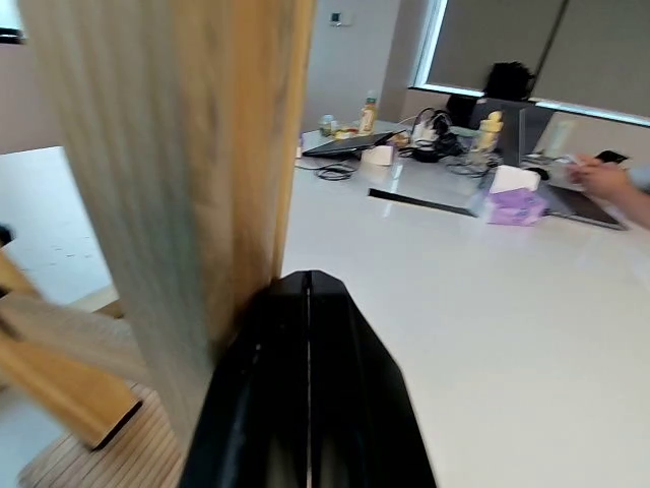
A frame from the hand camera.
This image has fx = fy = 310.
estimated depth of the spot at (x=592, y=235) - 0.680 metres.
the spot at (x=165, y=183) or the spot at (x=628, y=393) farther away - The spot at (x=628, y=393).
point-to-point distance the spot at (x=592, y=235)–the spot at (x=510, y=385) - 0.595 metres.
depth to the spot at (x=463, y=371) - 0.310 metres.
